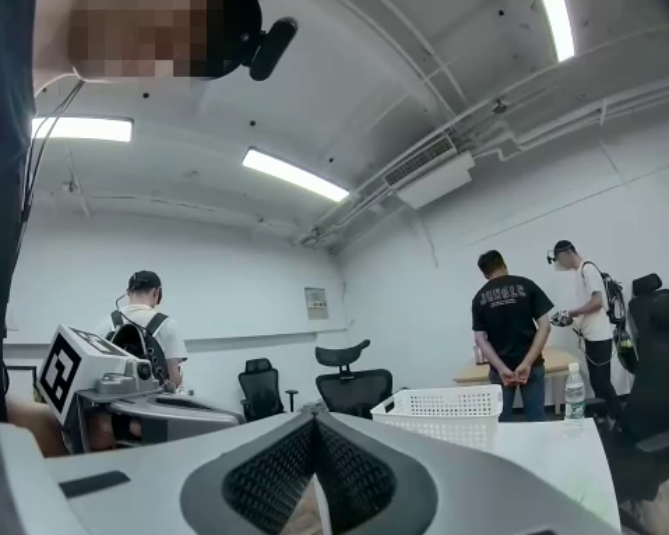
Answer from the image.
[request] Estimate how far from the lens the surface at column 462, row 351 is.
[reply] 2418 millimeters.
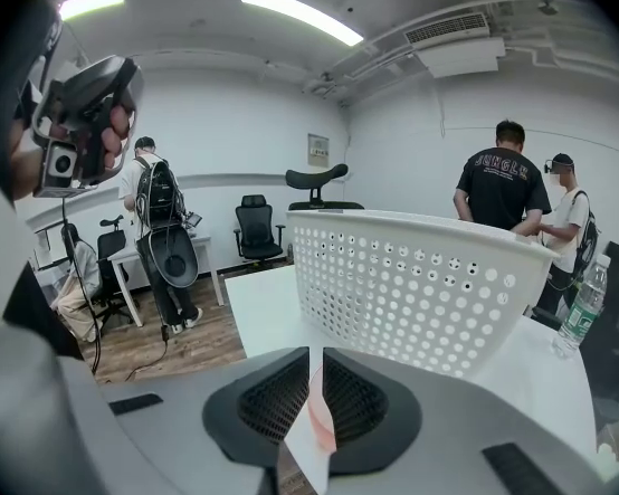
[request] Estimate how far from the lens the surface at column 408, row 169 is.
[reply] 2266 millimeters.
